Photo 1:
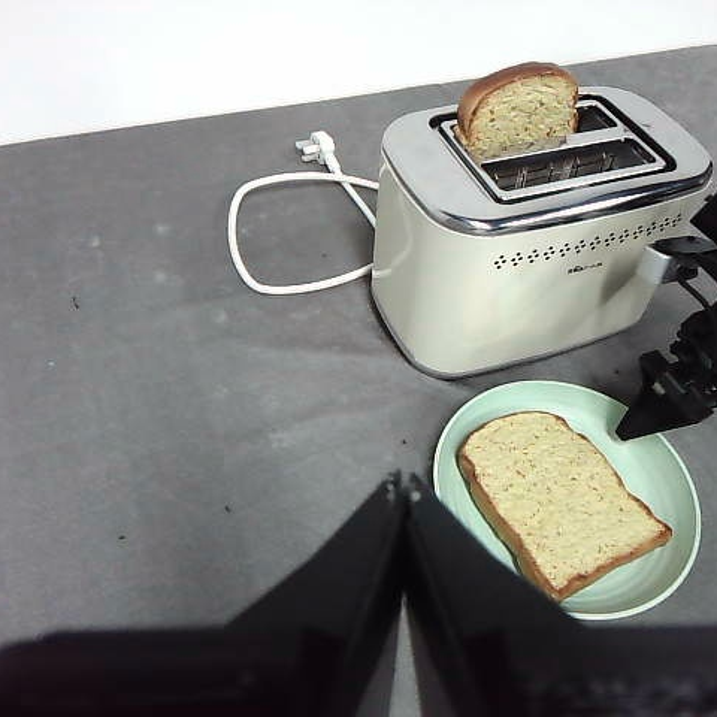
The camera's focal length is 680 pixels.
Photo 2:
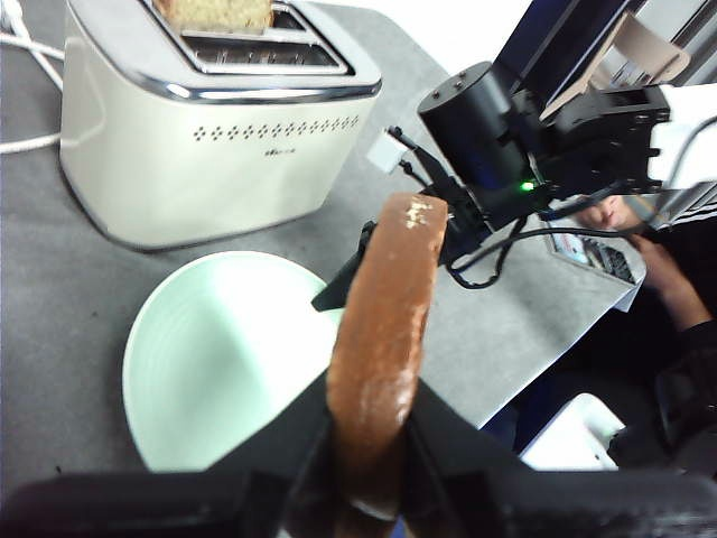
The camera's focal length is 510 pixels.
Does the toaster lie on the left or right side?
left

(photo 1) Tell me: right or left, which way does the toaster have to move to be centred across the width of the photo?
left

